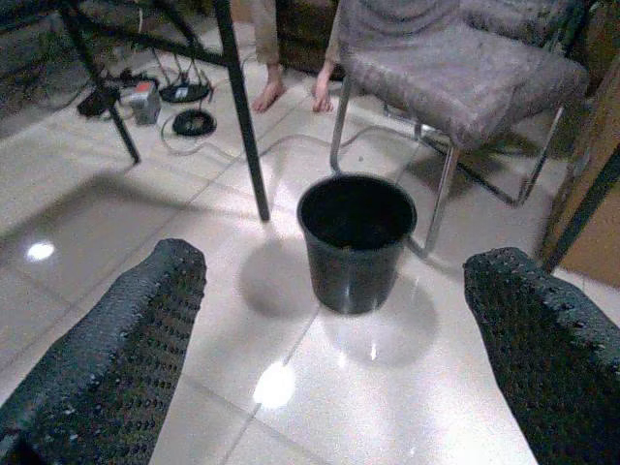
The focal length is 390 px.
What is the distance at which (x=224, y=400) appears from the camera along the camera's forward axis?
2.675 feet

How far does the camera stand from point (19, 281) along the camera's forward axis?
3.425ft

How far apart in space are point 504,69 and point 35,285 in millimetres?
1286

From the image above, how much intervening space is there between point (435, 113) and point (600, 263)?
22.27 inches

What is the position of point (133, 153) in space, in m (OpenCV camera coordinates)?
(-0.620, -0.267, 1.371)

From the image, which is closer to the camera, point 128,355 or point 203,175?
point 128,355

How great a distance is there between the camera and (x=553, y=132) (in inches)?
38.66

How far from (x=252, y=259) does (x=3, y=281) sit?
670 millimetres

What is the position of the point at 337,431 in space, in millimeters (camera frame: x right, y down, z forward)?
(56, 399, 767)

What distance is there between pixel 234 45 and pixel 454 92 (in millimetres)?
461

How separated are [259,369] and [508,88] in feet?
2.633

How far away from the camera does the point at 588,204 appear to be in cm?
69.8

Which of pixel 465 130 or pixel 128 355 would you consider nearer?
pixel 128 355

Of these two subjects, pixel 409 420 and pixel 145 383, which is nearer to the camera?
pixel 145 383

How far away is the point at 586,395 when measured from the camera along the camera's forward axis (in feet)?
0.200

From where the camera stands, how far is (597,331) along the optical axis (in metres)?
0.062

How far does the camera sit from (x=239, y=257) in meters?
1.070

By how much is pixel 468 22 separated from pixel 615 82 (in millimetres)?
434

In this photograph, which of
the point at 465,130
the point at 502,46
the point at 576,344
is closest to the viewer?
the point at 576,344

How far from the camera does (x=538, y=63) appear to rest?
88.1cm

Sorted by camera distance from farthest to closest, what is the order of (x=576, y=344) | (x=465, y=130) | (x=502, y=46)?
(x=502, y=46), (x=465, y=130), (x=576, y=344)

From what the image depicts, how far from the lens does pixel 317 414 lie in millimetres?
790

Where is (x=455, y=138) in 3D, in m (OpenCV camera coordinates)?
(0.291, -0.181, 0.772)
